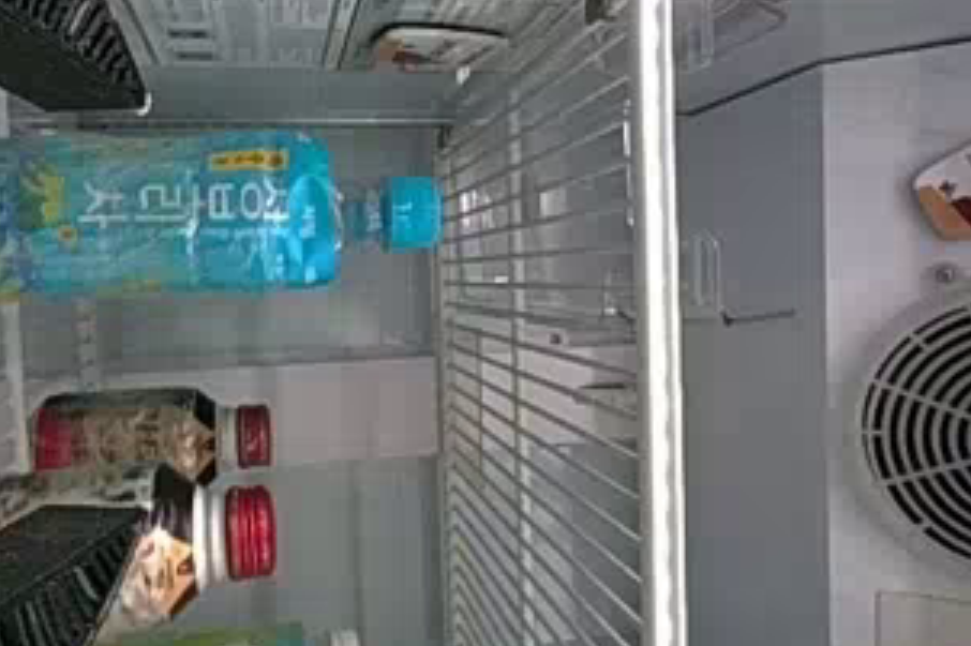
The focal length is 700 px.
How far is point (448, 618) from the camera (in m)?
0.594
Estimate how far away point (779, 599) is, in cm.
48.5
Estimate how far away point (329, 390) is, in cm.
56.9
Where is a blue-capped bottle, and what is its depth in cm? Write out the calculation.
Pixel: (146, 216)
Opposite edges: (151, 134), (154, 289)
Span in the image = √((154 - 151)² + (289 - 134)²) = 155 px
Actual span ≈ 5.9 cm
Distance = focal length · actual span / span in the image = 700 · 5.9 / 155 = 26.6 cm
